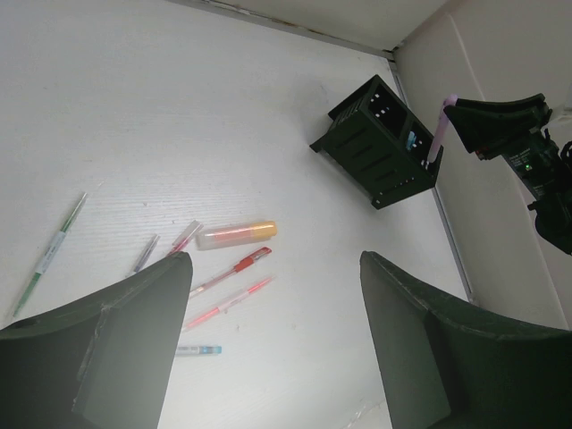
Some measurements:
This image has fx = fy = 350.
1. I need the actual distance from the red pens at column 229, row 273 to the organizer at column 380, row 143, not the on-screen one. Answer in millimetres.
The red pens at column 229, row 273 and the organizer at column 380, row 143 sit about 314 mm from each other.
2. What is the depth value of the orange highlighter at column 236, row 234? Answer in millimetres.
The estimated depth of the orange highlighter at column 236, row 234 from the camera is 483 mm.
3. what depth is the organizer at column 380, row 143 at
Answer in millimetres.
The estimated depth of the organizer at column 380, row 143 from the camera is 562 mm.
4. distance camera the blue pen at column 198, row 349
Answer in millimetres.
The blue pen at column 198, row 349 lies at roughly 420 mm from the camera.
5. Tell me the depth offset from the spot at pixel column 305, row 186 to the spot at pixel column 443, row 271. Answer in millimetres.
With the spot at pixel column 305, row 186 set to zero depth, the spot at pixel column 443, row 271 sits at 158 mm.
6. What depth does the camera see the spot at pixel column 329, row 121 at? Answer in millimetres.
Relative to the camera, the spot at pixel column 329, row 121 sits at a depth of 683 mm.
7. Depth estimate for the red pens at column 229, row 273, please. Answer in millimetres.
The estimated depth of the red pens at column 229, row 273 from the camera is 472 mm.
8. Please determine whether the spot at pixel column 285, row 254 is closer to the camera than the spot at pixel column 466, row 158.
Yep
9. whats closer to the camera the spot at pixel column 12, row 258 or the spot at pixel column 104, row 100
Comparing the spot at pixel column 12, row 258 with the spot at pixel column 104, row 100, the nearer to the camera is the spot at pixel column 12, row 258.
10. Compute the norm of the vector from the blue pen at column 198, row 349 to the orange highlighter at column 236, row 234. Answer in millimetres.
The 3D distance between the blue pen at column 198, row 349 and the orange highlighter at column 236, row 234 comes to 154 mm.
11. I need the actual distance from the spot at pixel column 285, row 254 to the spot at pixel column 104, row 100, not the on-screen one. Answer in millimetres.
The actual distance between the spot at pixel column 285, row 254 and the spot at pixel column 104, row 100 is close to 324 mm.
